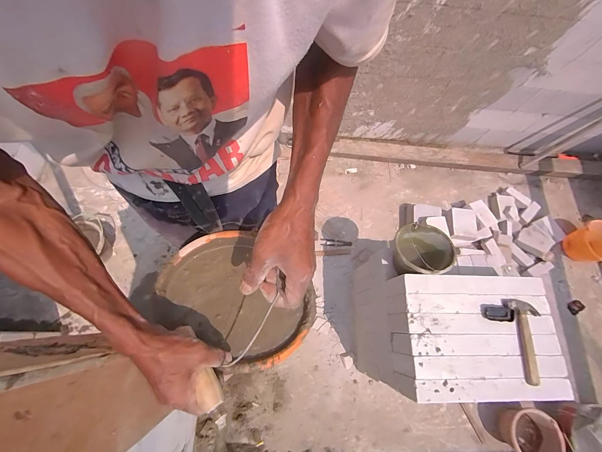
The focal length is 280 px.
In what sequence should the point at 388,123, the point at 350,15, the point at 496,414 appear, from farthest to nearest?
the point at 388,123 > the point at 496,414 > the point at 350,15

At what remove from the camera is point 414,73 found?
1631mm

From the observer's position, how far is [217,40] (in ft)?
0.63

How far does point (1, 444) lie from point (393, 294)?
45.36 inches

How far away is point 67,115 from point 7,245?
16.9 centimetres

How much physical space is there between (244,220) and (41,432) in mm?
480

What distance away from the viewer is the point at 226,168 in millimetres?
373

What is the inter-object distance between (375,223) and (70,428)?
5.827ft

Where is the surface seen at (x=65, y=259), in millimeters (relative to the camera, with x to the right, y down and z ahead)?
(-268, 38, 324)

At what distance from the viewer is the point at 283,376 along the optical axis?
1.67 metres

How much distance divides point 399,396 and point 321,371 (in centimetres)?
46.7

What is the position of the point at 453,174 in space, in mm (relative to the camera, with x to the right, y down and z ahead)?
(1154, -391, 2154)

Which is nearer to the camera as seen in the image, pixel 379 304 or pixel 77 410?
pixel 77 410

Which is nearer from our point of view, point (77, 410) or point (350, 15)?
point (350, 15)

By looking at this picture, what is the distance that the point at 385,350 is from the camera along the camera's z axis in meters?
1.26

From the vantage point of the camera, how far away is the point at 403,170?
2.15 m

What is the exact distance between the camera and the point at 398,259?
1.23 meters

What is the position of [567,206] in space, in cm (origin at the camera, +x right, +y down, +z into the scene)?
(196.7, -14.4, 210.3)

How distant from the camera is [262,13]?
0.601 feet

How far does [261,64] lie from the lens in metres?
0.22

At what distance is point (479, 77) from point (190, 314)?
196.4 cm

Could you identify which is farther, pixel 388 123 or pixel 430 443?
pixel 388 123

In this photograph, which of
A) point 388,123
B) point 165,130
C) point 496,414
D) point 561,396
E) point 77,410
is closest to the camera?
point 165,130
